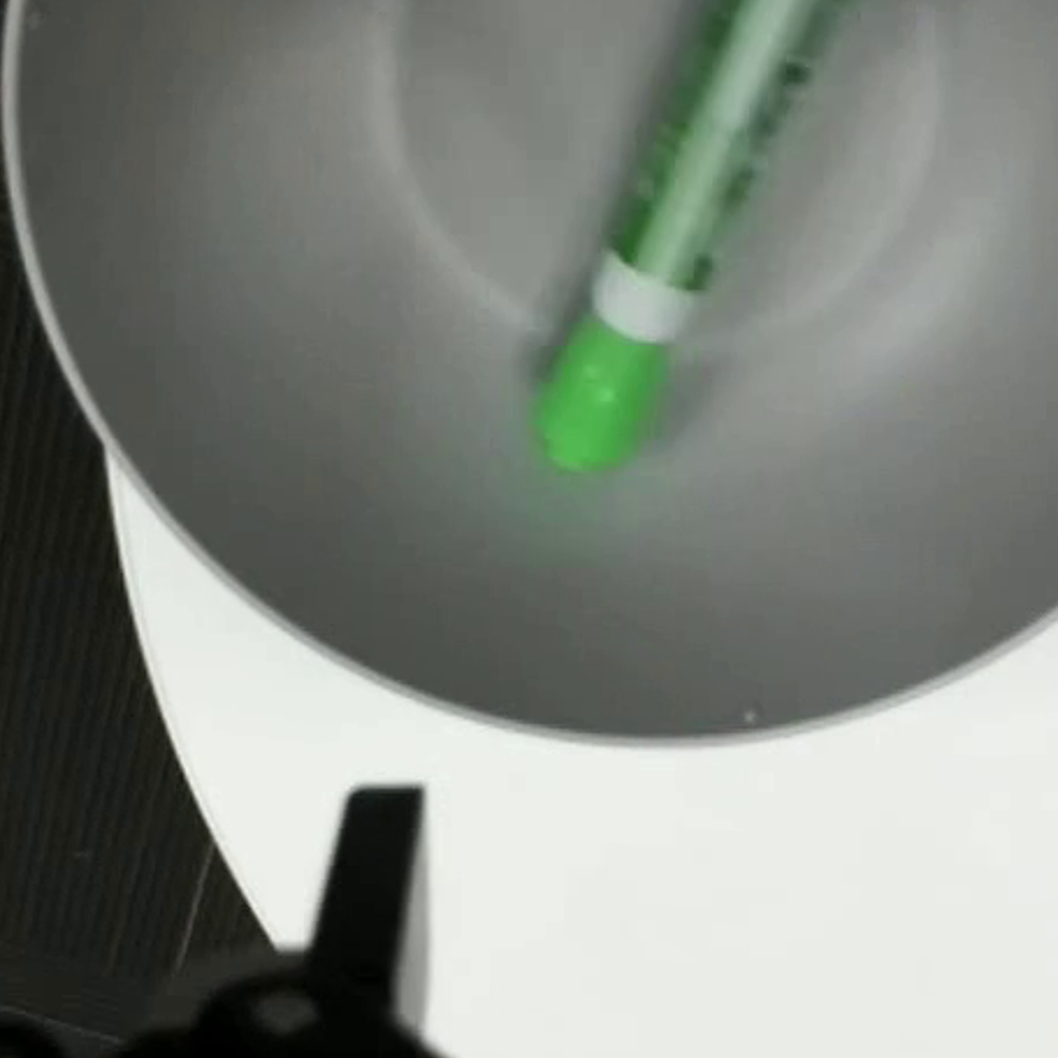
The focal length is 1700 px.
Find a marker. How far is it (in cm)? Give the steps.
Pixel: (729, 117)
Opposite edges: (661, 108), (768, 158)
Span in pixels = √((768 − 661)² + (158 − 108)²) = 118 px
True span ≈ 1.9 cm
Depth = focal length × true span / span in pixels = 1700 × 1.9 / 118 = 27.4 cm
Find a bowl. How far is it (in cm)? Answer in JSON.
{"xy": [1038, 381], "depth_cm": 27.3}
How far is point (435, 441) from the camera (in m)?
0.294
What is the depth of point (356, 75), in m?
0.280
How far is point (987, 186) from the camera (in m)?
0.281
